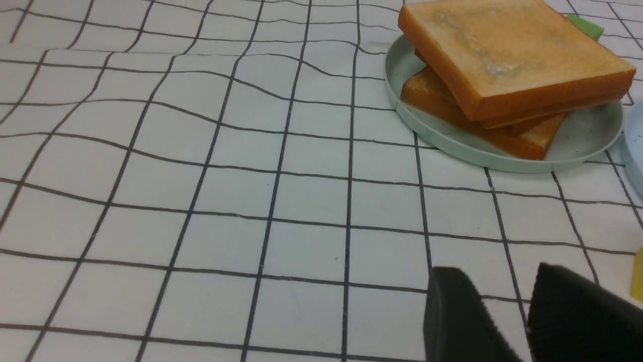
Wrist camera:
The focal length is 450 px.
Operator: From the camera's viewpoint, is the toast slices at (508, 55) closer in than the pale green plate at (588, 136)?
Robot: Yes.
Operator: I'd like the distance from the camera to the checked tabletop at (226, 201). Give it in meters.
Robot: Maybe 0.28 meters.
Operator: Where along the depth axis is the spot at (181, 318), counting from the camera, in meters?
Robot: It's about 0.23 meters away.
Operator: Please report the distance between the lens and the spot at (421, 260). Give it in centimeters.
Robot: Somewhere near 27 centimeters.
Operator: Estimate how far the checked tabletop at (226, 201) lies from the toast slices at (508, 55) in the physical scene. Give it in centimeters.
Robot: roughly 20 centimeters
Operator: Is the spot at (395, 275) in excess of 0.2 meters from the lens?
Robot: Yes.
